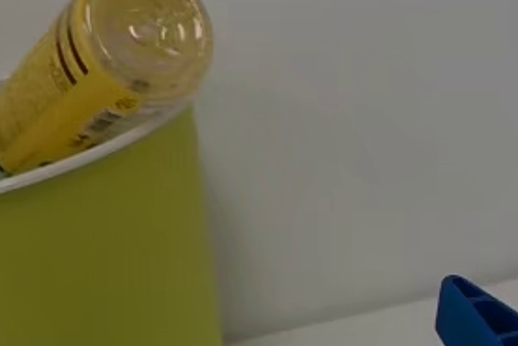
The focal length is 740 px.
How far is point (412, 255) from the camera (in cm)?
52.3
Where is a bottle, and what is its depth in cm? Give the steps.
Location: (122, 43)
Edges: (62, 11), (122, 129)
Apparent size = sqrt((122 - 62)^2 + (129 - 11)^2) = 132 px
Physical size ≈ 5.6 cm
Depth = focal length * physical size / apparent size = 740 * 5.6 / 132 = 31.4 cm
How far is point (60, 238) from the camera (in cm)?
30.0
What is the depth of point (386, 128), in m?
0.487
